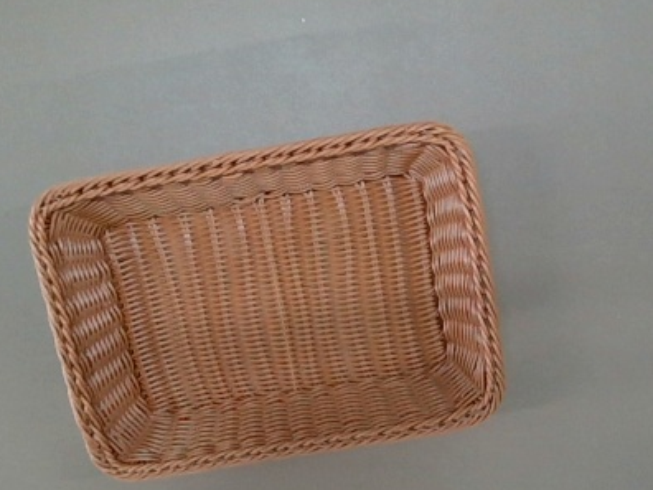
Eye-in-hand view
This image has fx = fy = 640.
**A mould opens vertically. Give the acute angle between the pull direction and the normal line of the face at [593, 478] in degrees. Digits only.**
0

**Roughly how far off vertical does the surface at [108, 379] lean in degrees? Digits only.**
22

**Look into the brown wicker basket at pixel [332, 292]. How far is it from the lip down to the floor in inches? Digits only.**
2.3

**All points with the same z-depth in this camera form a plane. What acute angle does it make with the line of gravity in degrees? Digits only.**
85

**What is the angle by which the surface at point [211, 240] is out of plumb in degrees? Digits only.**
90

